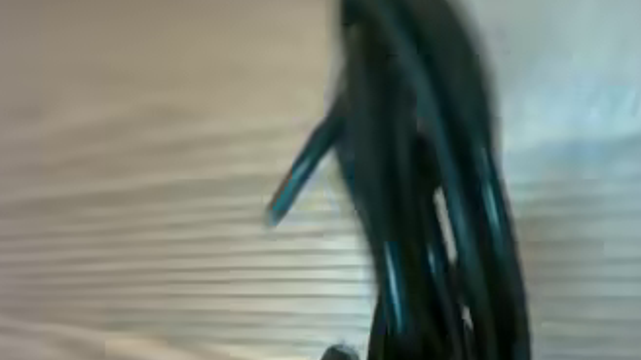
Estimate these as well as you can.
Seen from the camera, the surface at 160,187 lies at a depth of 35 centimeters.
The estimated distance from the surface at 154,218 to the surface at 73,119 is 8 centimeters.
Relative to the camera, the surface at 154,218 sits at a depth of 35 centimeters.
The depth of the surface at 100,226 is 36 centimeters.
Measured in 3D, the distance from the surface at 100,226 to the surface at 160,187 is 4 centimeters.
